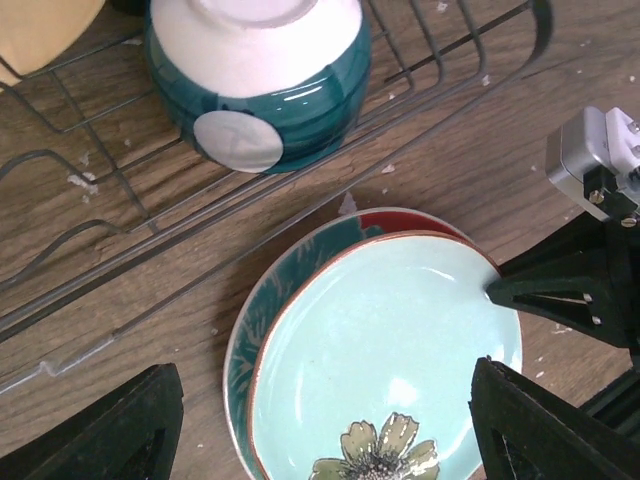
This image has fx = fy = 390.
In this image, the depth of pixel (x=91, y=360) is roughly 23 centimeters.
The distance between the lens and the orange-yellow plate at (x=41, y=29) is 18 centimeters.
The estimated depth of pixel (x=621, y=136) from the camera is 17 centimeters.
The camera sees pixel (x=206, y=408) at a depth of 25 centimeters.
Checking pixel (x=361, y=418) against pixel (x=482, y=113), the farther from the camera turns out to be pixel (x=482, y=113).
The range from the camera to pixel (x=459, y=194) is 31 centimeters.
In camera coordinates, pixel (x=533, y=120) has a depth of 33 centimeters.
